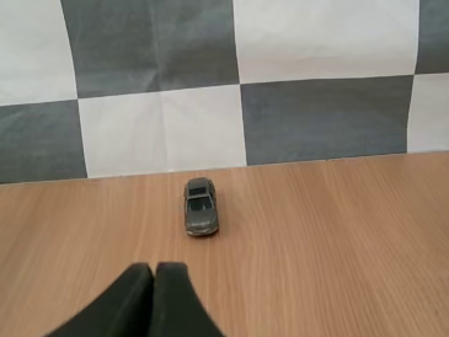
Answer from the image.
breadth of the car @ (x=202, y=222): 1.0in.
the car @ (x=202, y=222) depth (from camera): 14.4in.
